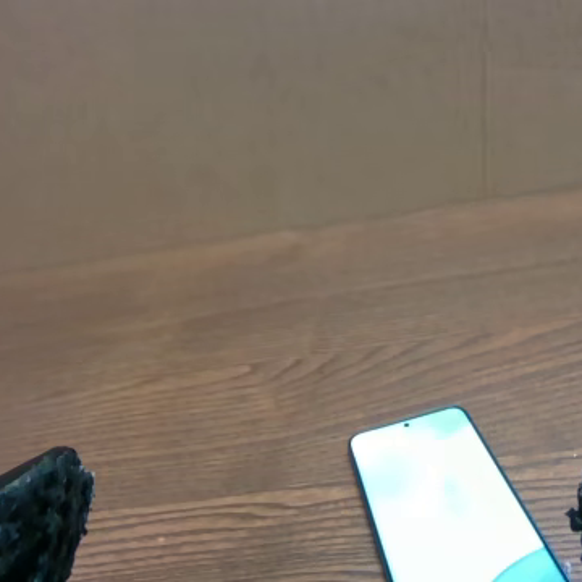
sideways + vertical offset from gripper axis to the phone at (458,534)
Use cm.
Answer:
right by 5.6 cm, down by 14.4 cm
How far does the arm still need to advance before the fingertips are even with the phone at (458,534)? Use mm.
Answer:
105 mm
